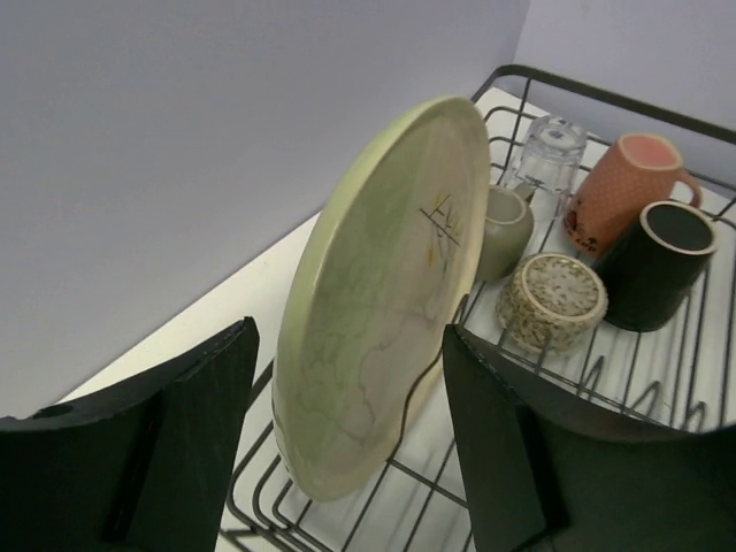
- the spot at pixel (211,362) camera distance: 4 inches
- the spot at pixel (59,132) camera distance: 8 inches
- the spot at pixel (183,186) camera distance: 11 inches
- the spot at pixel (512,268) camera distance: 14 inches
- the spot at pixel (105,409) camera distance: 3 inches
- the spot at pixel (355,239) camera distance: 7 inches
